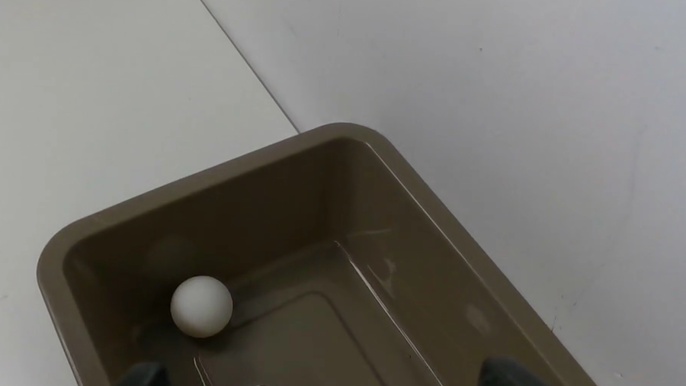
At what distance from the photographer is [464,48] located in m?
0.35

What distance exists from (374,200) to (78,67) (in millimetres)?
310

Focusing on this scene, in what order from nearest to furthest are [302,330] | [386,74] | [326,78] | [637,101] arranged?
[637,101] < [386,74] < [302,330] < [326,78]

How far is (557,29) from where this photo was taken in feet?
0.97

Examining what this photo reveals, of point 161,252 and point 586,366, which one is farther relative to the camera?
point 161,252

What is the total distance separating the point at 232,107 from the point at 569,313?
0.34 m

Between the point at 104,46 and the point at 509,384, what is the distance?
59.4 cm

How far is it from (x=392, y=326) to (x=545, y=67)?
224 mm

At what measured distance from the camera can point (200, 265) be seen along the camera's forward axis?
456mm

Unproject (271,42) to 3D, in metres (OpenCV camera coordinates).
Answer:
(-0.058, -0.121, 0.564)

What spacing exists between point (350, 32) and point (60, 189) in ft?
0.82

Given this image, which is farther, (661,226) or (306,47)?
(306,47)

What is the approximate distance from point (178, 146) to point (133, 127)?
1.69 inches

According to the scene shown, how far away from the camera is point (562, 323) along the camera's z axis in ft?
1.22

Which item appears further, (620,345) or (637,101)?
(620,345)

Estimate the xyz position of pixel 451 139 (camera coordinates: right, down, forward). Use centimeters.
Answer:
(6.1, -3.0, 39.6)

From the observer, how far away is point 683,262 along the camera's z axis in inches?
11.30

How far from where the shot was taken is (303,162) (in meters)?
0.45

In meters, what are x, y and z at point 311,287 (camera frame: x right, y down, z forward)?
(-0.022, 0.067, 0.486)

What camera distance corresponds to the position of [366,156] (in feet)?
1.49

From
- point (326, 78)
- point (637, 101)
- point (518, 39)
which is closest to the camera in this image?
point (637, 101)

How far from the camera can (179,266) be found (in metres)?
0.45

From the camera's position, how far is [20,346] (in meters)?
0.44
